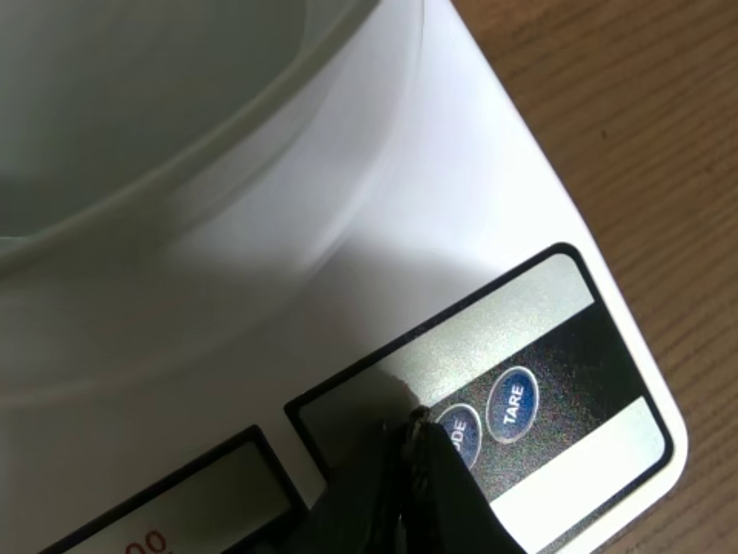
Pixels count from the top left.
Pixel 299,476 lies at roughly 95 mm from the camera.
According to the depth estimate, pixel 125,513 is 91 mm from the camera.
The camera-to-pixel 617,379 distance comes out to 105 mm.
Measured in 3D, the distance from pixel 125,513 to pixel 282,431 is 30 mm.
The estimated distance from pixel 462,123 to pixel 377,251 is 33 mm.
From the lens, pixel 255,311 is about 95 mm away.
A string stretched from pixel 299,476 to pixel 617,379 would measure 70 mm.
